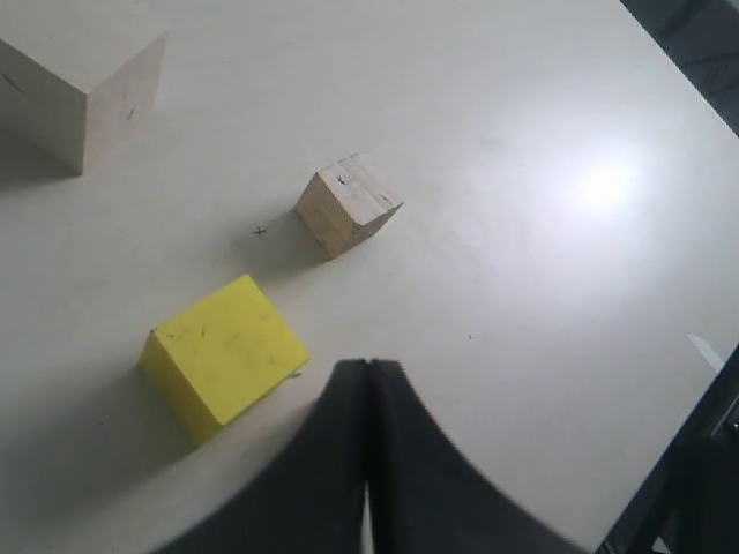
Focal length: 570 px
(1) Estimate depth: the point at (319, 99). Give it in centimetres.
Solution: 49.3
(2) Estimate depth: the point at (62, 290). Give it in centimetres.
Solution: 33.2
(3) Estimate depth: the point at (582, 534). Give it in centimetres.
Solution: 40.3
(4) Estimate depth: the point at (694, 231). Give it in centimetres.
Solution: 64.6
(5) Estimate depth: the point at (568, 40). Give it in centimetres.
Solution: 73.2
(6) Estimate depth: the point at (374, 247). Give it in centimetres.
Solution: 44.3
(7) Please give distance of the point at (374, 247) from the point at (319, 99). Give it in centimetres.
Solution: 14.6
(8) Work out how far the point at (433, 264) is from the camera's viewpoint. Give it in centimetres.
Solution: 46.1
